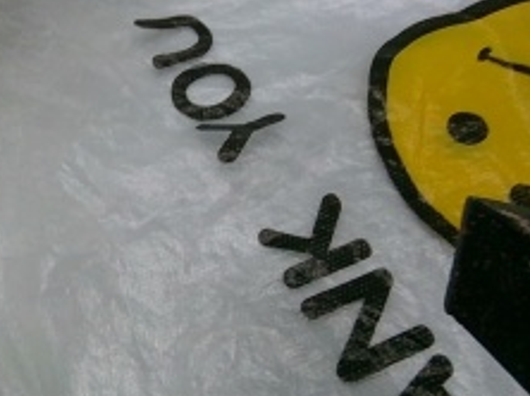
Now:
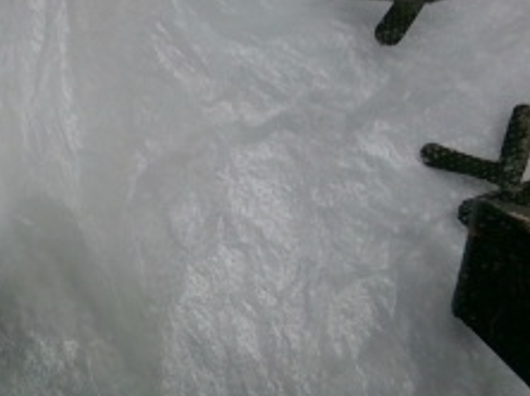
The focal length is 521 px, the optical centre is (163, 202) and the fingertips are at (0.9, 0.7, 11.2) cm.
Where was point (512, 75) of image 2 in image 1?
[322, 173]
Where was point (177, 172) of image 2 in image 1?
[80, 267]
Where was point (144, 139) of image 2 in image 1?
[52, 246]
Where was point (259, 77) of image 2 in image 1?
[137, 194]
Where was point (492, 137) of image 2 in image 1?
[308, 220]
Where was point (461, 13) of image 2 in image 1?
[283, 132]
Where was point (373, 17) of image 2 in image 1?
[217, 144]
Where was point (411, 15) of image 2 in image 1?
[244, 140]
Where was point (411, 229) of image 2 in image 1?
[251, 293]
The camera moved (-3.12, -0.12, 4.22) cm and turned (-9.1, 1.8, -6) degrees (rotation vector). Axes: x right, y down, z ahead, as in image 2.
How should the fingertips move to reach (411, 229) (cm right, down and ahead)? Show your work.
Match in image 1: (251, 293)
Lens distortion: small
With the camera's turn undone = (251, 293) rotated by (9.1, -1.8, 6) degrees = (227, 217)
Parallax in x = 227 - 411 = -184 px
Pixels from centre = 227 - 163 = 64 px
Depth = (focal length × move right - pixels from centre × move ahead) / parallax = (521 × (-3.12) - 64 × 4.22) / (-184) = (-1625.52 - 270.08) / (-184) = -1895.6 / (-184) = 10.3 cm
Right of the camera = (x - centre x) × depth / focal length = (411 - 163) × 10.3 / 521 = 4.9 cm
Down from the camera = (y - centre y) × depth / focal length = (229 - 202) × 10.3 / 521 = 0.5 cm
Offset = (right, down, depth) - fingertips = (4.9, 0.5, 10.3) - (0.9, 0.7, 11.2) = (4.0, -0.2, -0.9) cm
Between the fingers? maybe
